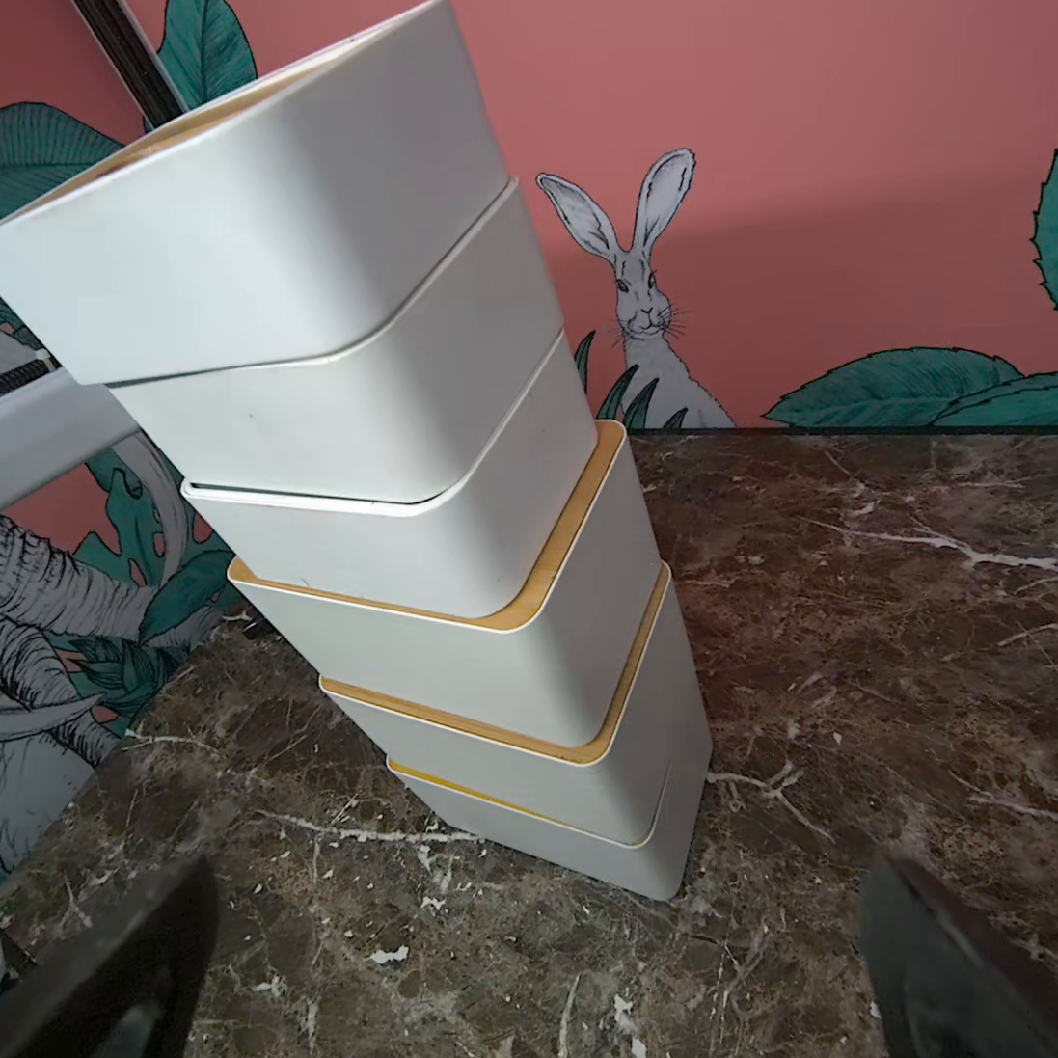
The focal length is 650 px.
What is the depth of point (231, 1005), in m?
0.49
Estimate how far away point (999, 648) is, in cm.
47.1
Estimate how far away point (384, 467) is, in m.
0.23
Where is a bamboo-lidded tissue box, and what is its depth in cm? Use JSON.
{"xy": [260, 229], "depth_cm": 17.3}
